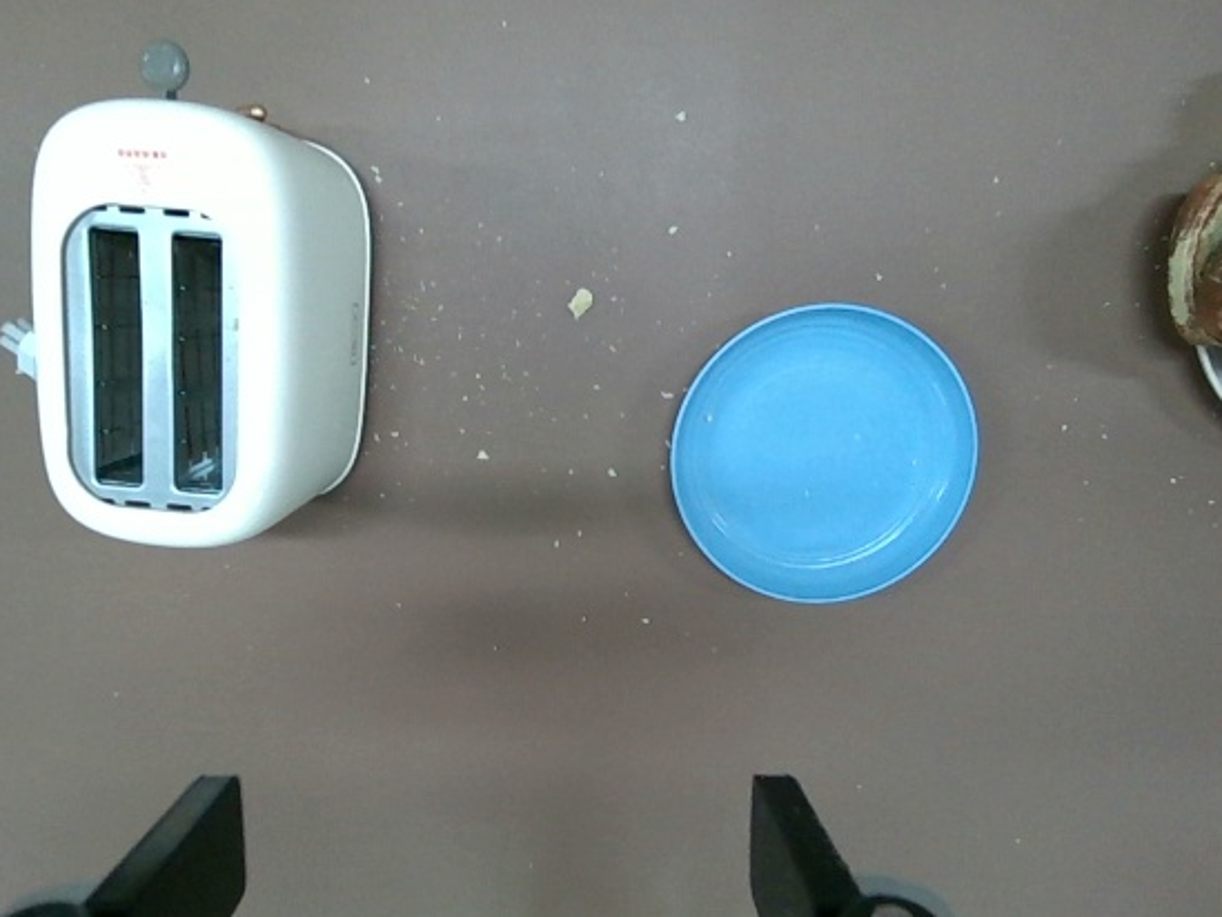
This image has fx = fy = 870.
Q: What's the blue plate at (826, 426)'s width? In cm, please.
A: 20 cm
